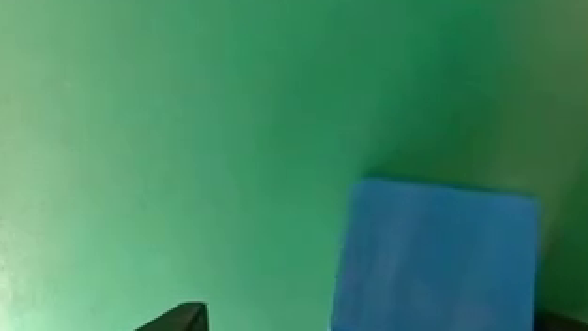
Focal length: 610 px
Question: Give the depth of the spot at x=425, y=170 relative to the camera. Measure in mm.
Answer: 93 mm

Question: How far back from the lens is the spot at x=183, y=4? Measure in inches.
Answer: 3.7 in

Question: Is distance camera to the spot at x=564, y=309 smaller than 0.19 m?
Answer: yes

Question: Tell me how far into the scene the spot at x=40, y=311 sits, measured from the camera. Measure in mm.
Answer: 118 mm

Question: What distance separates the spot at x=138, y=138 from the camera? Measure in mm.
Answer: 102 mm

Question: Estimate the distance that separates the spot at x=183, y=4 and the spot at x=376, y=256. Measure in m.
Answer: 0.047 m

